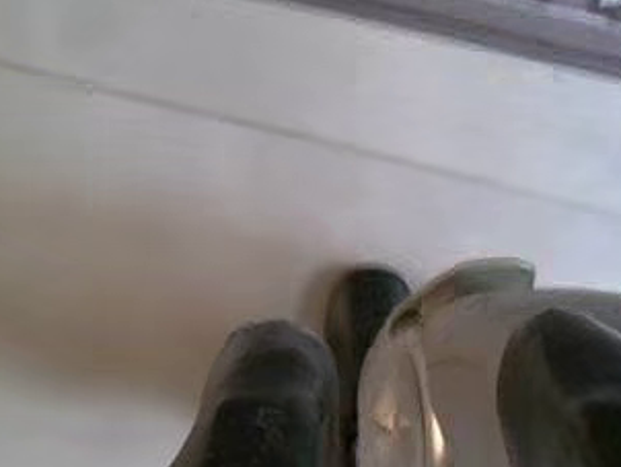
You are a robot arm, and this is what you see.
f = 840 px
Operator: Give the depth of the spot at pixel (149, 31) relative to the camera. Answer in centimeters. No need to be exact.
Robot: About 61 cm
Operator: how far is the spot at pixel (299, 19) from the spot at pixel (149, 31) in real life
Answer in centimeters. No need to be exact.
Robot: About 11 cm
Operator: Q: distance between the spot at pixel (404, 149) and the spot at pixel (562, 262) in centimeters? No need to be exact.
Robot: About 15 cm
Operator: Compute the depth of the spot at pixel (299, 19) in camera coordinates. Answer in centimeters. No need to be exact.
Robot: About 61 cm
Operator: At what distance from the camera does the spot at pixel (404, 149) appear in centimeters? No need to be exact.
Robot: About 61 cm
Operator: If I drew a straight line from the spot at pixel (130, 124) to the spot at pixel (311, 81), how long would it be in centimeters? No need to be exact.
Robot: About 13 cm
Operator: Tell me how far into the scene the spot at pixel (130, 124) sits, measured from the camera. Answer in centimeters. No need to be exact.
Robot: About 61 cm
